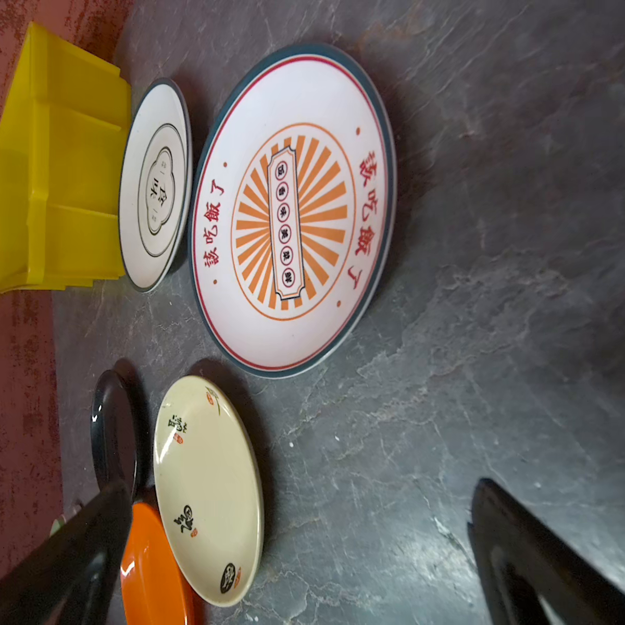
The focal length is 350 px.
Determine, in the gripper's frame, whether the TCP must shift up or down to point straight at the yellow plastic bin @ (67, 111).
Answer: up
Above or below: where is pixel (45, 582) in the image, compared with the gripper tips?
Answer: below
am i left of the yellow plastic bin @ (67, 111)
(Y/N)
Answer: N
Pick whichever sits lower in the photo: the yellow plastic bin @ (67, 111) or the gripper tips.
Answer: the gripper tips
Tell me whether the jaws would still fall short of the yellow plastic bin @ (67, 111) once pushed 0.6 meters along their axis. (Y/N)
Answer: N
